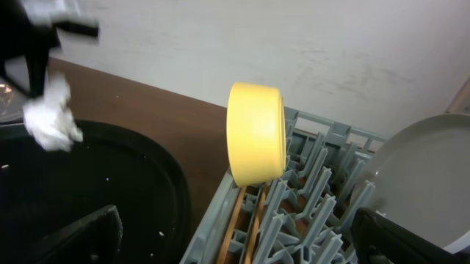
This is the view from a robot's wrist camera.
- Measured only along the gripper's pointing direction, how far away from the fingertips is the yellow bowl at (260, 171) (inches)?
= 4.3
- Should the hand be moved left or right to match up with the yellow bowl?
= right
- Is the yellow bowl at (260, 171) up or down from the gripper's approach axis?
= down
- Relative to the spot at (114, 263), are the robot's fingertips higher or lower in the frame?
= higher
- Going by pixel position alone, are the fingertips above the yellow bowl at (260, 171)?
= no
